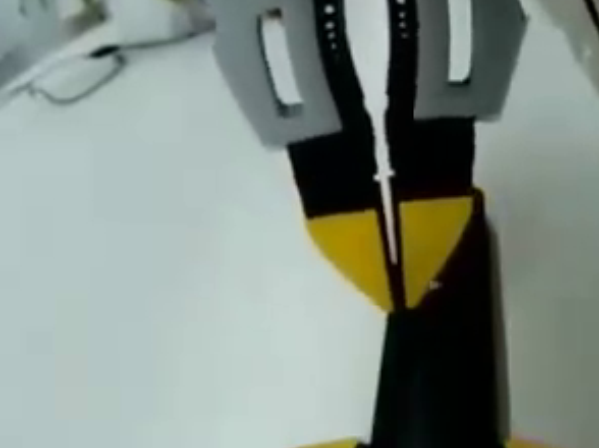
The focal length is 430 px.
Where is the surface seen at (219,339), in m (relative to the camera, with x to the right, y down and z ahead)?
(-0.038, 0.050, 0.188)

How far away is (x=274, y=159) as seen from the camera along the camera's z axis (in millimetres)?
287

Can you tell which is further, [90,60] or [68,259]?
[90,60]

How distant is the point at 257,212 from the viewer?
0.249 metres

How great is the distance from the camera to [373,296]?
0.494 ft

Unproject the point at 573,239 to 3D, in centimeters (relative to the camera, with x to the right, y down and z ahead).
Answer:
(13.0, 0.8, 17.7)

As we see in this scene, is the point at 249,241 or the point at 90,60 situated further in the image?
the point at 90,60

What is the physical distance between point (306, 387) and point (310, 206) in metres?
0.076

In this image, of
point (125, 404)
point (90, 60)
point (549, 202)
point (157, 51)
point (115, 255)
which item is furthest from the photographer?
point (90, 60)

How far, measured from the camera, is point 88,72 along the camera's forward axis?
62.9 centimetres

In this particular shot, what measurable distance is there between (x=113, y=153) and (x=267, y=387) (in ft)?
0.915

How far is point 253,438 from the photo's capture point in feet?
0.491

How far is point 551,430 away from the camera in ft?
0.386

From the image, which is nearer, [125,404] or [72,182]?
[125,404]

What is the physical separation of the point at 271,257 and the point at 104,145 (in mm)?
254

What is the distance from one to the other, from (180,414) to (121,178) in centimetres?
21.2

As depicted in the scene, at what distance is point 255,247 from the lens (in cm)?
22.7

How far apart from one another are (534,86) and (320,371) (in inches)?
10.99

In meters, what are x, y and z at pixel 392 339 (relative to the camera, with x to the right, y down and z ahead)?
(0.033, 0.043, 0.154)

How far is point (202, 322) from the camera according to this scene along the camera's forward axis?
0.198 m

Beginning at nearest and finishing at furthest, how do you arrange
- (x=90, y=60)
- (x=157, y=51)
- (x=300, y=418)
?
(x=300, y=418), (x=157, y=51), (x=90, y=60)

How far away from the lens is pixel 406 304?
0.500ft

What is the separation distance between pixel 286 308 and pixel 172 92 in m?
0.327
